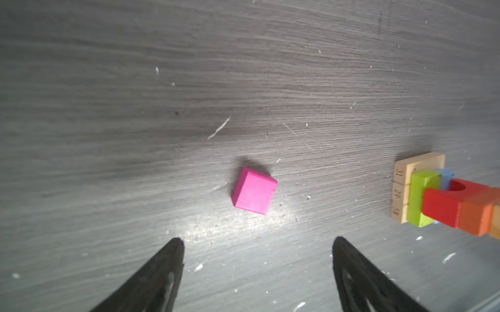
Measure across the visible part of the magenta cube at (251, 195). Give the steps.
Actual span ≈ 3.1 cm
Edge pixels: (246, 210), (260, 172)
Apparent span = √((260 − 246)² + (210 − 172)²) = 40 px
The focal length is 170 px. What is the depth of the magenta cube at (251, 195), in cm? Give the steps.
Depth = focal length × actual span ÷ apparent span = 170 × 3.1 ÷ 40 = 13.2 cm
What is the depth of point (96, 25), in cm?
10.6
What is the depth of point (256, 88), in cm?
14.5
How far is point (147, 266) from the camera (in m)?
0.072
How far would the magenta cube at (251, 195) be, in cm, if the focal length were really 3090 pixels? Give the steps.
Depth = focal length × actual span ÷ apparent span = 3090 × 3.1 ÷ 40 = 239.5 cm
